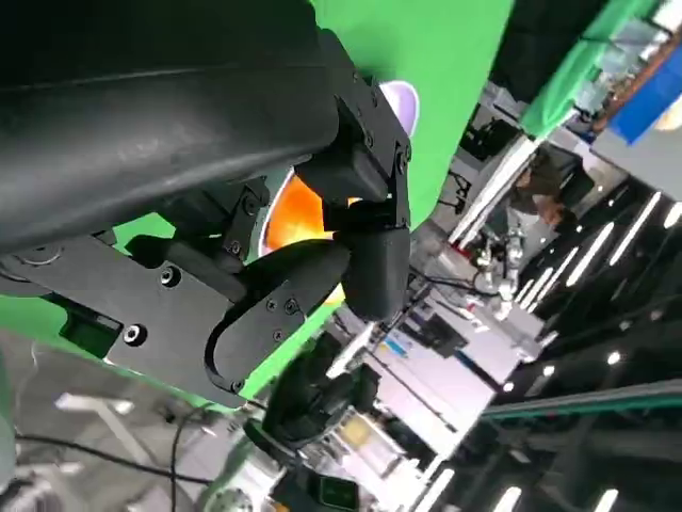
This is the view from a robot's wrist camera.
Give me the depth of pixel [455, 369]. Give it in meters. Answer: 3.505
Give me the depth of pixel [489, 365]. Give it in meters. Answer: 3.530
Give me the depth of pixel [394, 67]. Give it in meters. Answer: 0.360
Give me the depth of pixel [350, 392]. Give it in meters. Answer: 0.261
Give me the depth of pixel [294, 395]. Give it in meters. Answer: 0.267
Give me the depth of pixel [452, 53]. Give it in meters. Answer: 0.443
